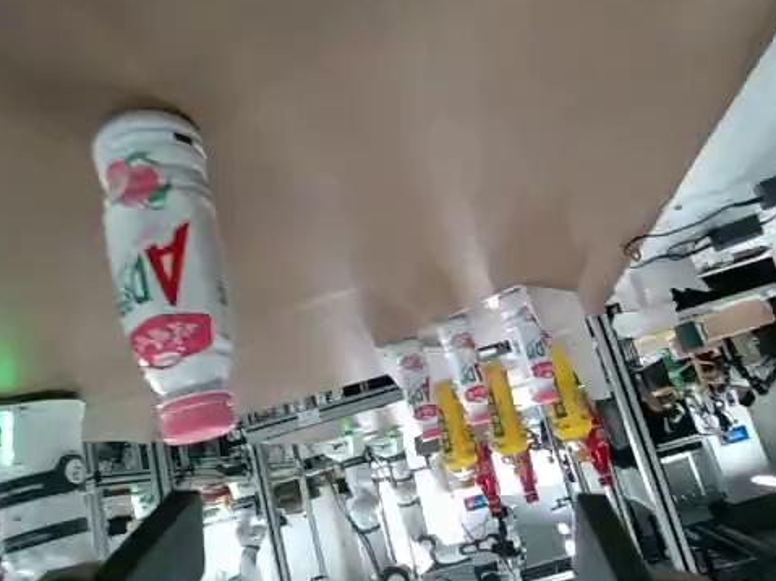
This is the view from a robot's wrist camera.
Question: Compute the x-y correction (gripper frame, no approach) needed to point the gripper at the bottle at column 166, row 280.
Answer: Move the gripper 0.142m left and 0.034m up.

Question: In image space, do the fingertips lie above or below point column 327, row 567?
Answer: In the picture, the fingertips are above point column 327, row 567.

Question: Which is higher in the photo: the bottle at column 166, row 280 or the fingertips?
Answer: In the photo, the bottle at column 166, row 280 appears higher than the fingertips.

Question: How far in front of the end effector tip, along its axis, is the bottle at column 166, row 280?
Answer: Around 0.202m to go.

